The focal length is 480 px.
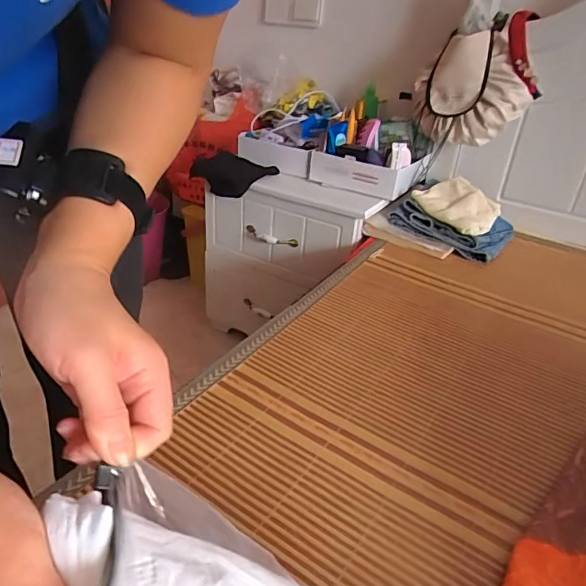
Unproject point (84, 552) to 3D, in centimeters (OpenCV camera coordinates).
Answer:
(-8.5, 10.6, 19.5)

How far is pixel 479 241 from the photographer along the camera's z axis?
955 millimetres

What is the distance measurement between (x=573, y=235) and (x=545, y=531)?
0.866 m

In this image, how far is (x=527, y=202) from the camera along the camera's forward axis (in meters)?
1.172

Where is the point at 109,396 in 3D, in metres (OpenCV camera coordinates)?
(-0.092, 0.052, 0.240)

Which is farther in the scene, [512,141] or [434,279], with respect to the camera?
[512,141]

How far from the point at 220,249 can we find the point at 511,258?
0.723 meters

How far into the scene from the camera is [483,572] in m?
0.407

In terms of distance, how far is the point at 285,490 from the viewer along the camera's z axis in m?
0.467

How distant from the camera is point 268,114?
4.174 ft

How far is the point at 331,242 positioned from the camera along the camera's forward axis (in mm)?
1046

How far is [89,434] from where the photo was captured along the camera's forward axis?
0.236 meters

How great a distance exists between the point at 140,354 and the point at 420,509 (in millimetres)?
338

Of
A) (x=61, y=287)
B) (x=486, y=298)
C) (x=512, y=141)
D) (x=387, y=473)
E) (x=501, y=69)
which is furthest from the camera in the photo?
(x=512, y=141)

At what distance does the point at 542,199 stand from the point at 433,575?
39.55 inches

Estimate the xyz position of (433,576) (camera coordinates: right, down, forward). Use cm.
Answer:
(12.0, 24.1, 40.8)

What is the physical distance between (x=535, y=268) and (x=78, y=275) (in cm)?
112.5

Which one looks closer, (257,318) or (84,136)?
(84,136)

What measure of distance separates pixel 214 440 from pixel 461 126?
842mm

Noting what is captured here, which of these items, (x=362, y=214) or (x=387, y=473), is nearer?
(x=387, y=473)

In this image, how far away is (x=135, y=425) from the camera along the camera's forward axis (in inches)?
9.84

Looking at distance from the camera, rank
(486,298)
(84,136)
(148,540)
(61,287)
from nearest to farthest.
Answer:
1. (148,540)
2. (61,287)
3. (84,136)
4. (486,298)

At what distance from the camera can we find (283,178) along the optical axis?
1136 mm
